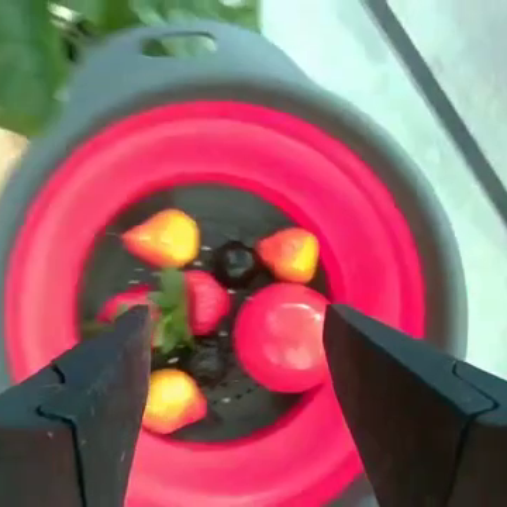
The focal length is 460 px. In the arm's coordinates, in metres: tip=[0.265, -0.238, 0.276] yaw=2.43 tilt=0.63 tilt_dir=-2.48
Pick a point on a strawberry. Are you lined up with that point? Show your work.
Strawberry: pixel (209, 296)
Where the gripper would land if lowered vertically: (189, 351)
Gap right in the picture ~ 0.008 m
Gap up in the picture ~ 0.027 m
Picture right, in the arm's axes = (cos(yaw), sin(yaw)) = (cos(2.43), sin(2.43)) = (-0.757, 0.653)
Picture up, in the arm's axes = (-sin(yaw), cos(yaw)) = (-0.653, -0.757)
Move = gap right * picture right + gap up * picture up = 0.008 * (-0.757, 0.653) + 0.027 * (-0.653, -0.757) = (-0.024, -0.015) m
New position = tip + move = (0.265, -0.238) + (-0.024, -0.015) = (0.241, -0.253) m
Distance to move = sqrt((-0.024)**2 + (-0.015)**2) = 0.028 m
Lined up (within 0.02 m)? 0.028 >= 0.02, so no
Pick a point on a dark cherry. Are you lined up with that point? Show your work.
Dark cherry: pixel (237, 266)
Where the gripper would land if lowered vertically: (189, 351)
Gap right in the picture ~ 0.024 m
Gap up in the picture ~ 0.044 m
Picture right, in the arm's axes = (cos(yaw), sin(yaw)) = (cos(2.43), sin(2.43)) = (-0.757, 0.653)
Picture up, in the arm's axes = (-sin(yaw), cos(yaw)) = (-0.653, -0.757)
Move = gap right * picture right + gap up * picture up = 0.024 * (-0.757, 0.653) + 0.044 * (-0.653, -0.757) = (-0.047, -0.018) m
New position = tip + move = (0.265, -0.238) + (-0.047, -0.018) = (0.218, -0.256) m
Distance to move = sqrt((-0.047)**2 + (-0.018)**2) = 0.050 m
Lined up (within 0.02 m)? 0.050 >= 0.02, so no
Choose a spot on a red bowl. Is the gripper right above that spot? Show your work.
Red bowl: pixel (240, 145)
Where the gripper would land if lowered vertically: (189, 351)
Gap right in the picture ~ 0.021 m
Gap up in the picture ~ 0.100 m
Picture right, in the arm's axes = (cos(yaw), sin(yaw)) = (cos(2.43), sin(2.43)) = (-0.757, 0.653)
Picture up, in the arm's axes = (-sin(yaw), cos(yaw)) = (-0.653, -0.757)
Move = gap right * picture right + gap up * picture up = 0.021 * (-0.757, 0.653) + 0.100 * (-0.653, -0.757) = (-0.081, -0.062) m
New position = tip + move = (0.265, -0.238) + (-0.081, -0.062) = (0.184, -0.300) m
Distance to move = sqrt((-0.081)**2 + (-0.062)**2) = 0.102 m
Lined up (within 0.02 m)? 0.102 >= 0.02, so no
